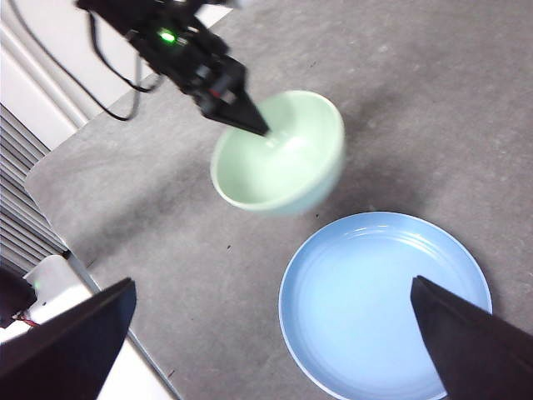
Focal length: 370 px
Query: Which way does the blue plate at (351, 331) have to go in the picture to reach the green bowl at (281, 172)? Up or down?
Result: Up.
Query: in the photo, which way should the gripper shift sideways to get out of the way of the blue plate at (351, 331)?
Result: Left.
